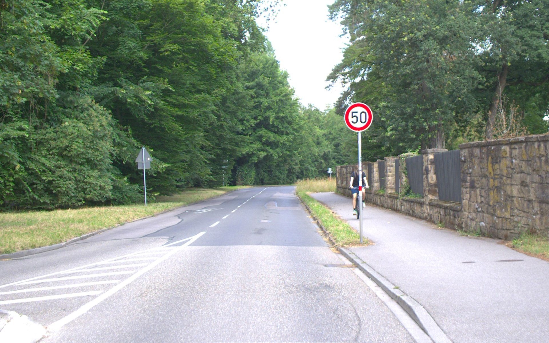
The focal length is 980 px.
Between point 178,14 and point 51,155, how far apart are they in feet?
52.3

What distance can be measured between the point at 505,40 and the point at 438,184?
66.5 feet

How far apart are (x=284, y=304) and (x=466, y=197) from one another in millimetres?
14434

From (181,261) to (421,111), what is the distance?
104ft

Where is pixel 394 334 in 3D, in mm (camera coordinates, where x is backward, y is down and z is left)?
(-8776, 1482, -1088)

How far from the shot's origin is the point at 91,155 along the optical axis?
4163 centimetres

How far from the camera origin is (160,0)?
5414 cm

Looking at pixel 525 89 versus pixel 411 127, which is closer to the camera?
pixel 411 127

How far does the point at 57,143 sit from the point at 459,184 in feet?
70.3

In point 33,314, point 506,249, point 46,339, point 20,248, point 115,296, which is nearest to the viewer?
point 46,339

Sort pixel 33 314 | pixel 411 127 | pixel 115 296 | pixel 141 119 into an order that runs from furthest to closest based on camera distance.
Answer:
1. pixel 141 119
2. pixel 411 127
3. pixel 115 296
4. pixel 33 314

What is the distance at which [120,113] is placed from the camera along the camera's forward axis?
168 feet

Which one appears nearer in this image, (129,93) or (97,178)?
(97,178)

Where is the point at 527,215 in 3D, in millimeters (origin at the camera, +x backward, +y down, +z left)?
(-18388, 893, -4792)

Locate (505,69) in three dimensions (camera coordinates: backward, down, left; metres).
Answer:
(-54.88, -5.46, -13.06)

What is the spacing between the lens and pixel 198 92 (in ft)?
205

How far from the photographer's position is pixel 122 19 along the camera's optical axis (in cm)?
5169

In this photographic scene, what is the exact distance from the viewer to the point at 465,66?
44753 mm

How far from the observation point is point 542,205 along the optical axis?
706 inches

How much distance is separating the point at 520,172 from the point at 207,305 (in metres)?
9.83

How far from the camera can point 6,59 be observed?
25.6m

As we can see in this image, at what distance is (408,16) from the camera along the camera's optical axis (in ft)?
151

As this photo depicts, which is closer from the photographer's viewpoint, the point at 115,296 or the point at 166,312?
the point at 166,312
